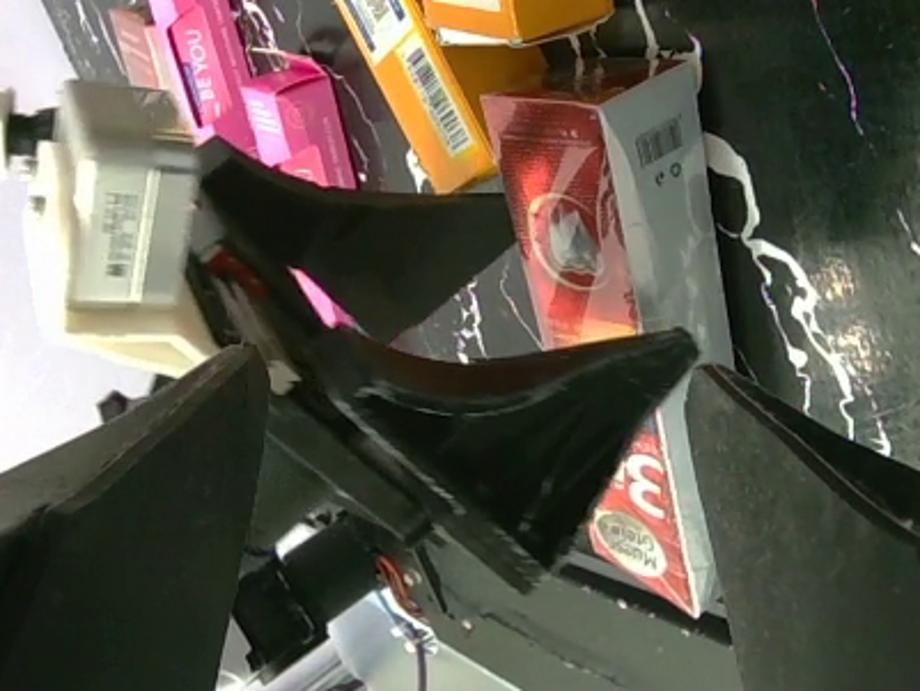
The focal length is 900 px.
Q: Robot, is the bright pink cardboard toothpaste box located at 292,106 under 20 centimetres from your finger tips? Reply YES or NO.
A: NO
